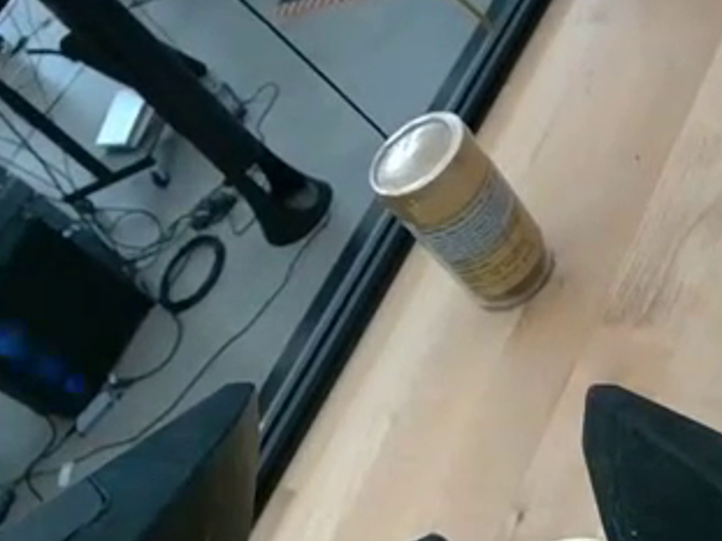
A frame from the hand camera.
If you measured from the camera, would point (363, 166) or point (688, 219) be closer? Point (688, 219) is nearer the lens.
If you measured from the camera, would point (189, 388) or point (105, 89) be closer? Point (189, 388) is nearer the lens.
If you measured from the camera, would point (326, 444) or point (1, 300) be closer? Point (326, 444) is nearer the lens.
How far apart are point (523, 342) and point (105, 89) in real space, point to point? ~3.42 metres
